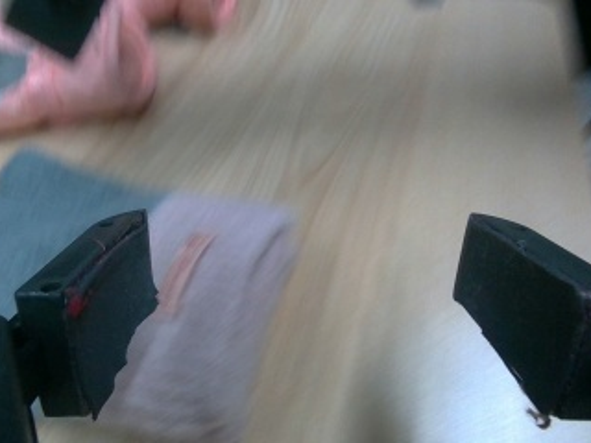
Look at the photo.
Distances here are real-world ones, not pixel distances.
Q: Checking: how far is point (451, 419) from point (429, 152)?
A: Just about 12.8 centimetres.
Q: Checking: how far is point (514, 30) from my camera right now?
A: 28.5 centimetres, roughly.
Q: Need the closer of point (429, 152) and point (438, 59) to the camera.
A: Should be point (429, 152).
